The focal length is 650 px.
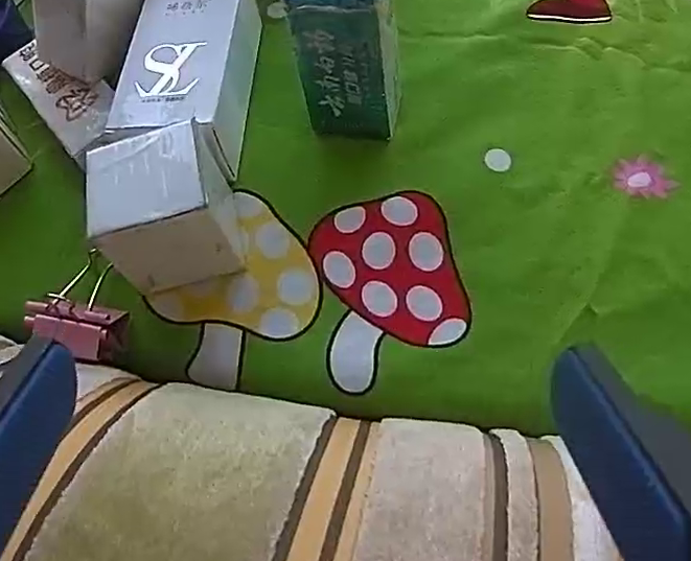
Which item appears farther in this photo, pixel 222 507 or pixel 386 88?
pixel 386 88

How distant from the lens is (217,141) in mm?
209

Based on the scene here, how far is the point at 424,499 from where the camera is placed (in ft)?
0.482

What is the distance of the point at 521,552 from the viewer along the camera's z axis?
0.138 m

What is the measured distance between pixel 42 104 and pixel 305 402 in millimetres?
161

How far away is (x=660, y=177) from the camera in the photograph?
0.716 feet

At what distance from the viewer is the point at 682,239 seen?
20.8 centimetres

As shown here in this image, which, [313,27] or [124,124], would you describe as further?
[124,124]

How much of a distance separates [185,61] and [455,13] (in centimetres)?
12.1

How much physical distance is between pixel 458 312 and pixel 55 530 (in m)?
0.137

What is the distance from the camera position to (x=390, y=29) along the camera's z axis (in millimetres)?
195

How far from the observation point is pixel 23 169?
0.793ft

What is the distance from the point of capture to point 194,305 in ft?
0.709

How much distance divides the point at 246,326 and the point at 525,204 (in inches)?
4.15

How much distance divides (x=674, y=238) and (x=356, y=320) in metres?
0.116

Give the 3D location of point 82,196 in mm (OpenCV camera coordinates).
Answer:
(-104, -31, 238)

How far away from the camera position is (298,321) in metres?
0.212

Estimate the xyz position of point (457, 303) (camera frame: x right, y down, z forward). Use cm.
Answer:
(3.7, 0.8, 20.9)

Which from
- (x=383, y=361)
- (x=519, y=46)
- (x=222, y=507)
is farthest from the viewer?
(x=519, y=46)

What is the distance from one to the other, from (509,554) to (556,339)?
0.083 m

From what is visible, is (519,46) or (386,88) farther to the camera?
(519,46)

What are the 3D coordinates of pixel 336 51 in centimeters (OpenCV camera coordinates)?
(-0.3, -7.1, 19.2)

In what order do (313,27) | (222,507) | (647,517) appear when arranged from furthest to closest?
(313,27), (222,507), (647,517)
